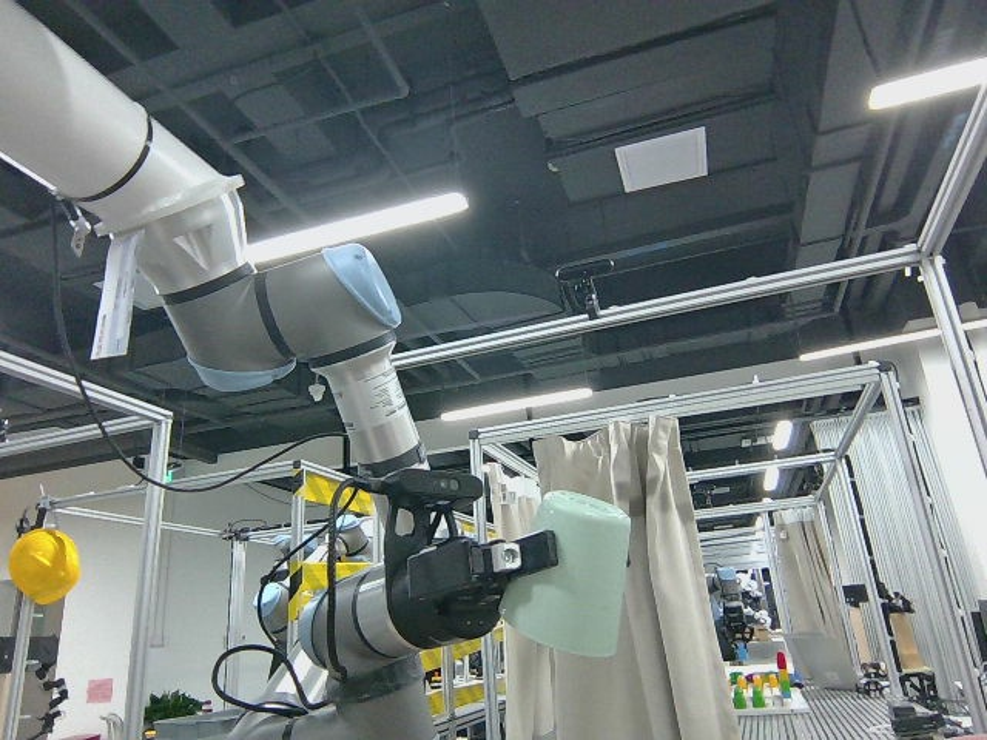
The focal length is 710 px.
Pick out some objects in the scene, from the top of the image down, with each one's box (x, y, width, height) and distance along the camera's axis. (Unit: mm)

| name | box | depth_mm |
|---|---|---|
| white ceiling light | [614, 126, 94, 67] | 4415 |
| beige curtain | [507, 418, 233, 322] | 1753 |

